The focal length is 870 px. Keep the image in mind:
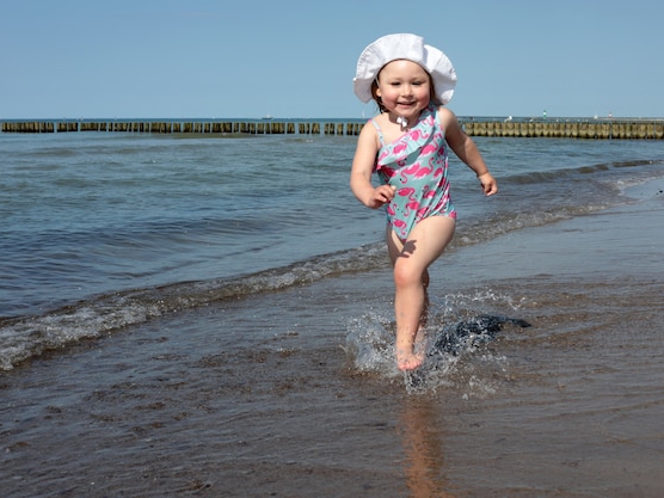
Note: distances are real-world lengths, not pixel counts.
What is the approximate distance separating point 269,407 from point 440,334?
1584 millimetres

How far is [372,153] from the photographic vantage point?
4213mm

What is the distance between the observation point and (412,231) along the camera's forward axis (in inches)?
166

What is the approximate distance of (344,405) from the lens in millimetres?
3697

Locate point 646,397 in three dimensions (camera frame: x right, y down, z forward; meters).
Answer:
(1.29, 0.60, 3.54)

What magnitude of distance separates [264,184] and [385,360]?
14169mm

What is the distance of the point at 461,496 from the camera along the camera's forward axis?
8.67 ft

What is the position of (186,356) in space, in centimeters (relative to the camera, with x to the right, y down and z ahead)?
(-79, 59, 478)

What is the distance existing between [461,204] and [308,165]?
11.4 meters

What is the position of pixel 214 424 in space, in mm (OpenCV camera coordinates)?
(-474, 708, 3515)

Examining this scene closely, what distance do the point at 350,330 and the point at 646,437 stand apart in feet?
7.62

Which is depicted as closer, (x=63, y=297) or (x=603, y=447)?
(x=603, y=447)

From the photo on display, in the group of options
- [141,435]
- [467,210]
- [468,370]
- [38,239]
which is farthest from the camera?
[467,210]

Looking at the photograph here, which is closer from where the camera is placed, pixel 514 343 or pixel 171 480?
pixel 171 480

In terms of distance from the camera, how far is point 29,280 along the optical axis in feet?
24.4

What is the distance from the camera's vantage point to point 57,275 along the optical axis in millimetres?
7721

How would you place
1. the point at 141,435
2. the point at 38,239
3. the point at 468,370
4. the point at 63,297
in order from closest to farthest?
the point at 141,435, the point at 468,370, the point at 63,297, the point at 38,239

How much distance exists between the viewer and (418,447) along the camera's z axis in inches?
122

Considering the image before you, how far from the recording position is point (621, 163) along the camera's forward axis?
28543 millimetres

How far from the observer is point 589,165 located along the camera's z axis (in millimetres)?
27329

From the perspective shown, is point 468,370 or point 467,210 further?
point 467,210

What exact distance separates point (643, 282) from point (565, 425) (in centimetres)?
332

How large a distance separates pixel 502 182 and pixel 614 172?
5325 mm
